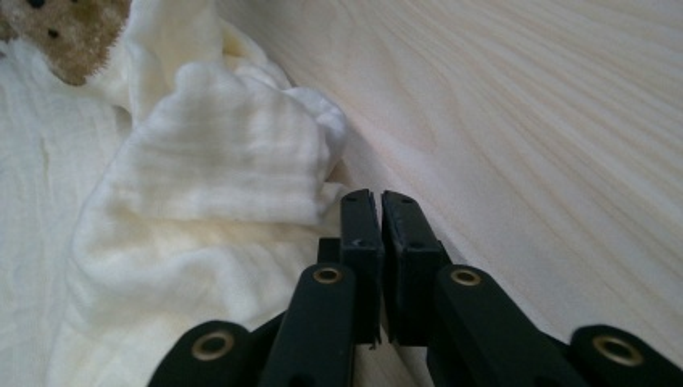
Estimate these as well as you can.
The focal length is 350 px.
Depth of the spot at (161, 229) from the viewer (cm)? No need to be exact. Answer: About 9 centimetres
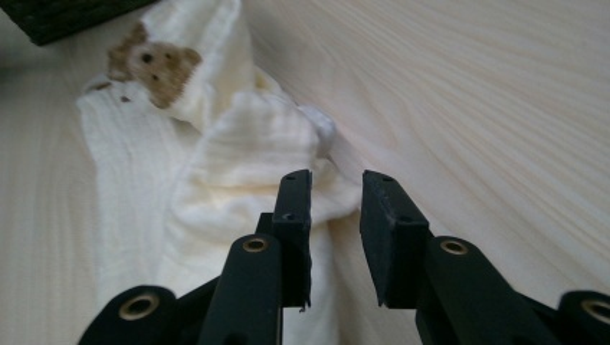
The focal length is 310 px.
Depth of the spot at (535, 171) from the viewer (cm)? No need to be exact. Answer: About 15 centimetres
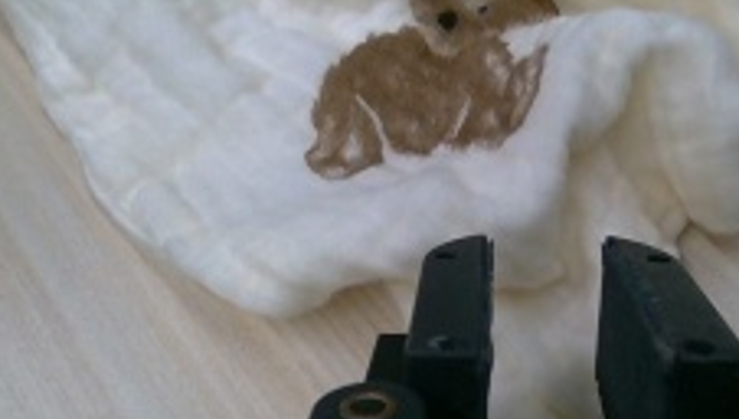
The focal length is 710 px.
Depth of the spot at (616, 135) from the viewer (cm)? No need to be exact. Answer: About 12 centimetres
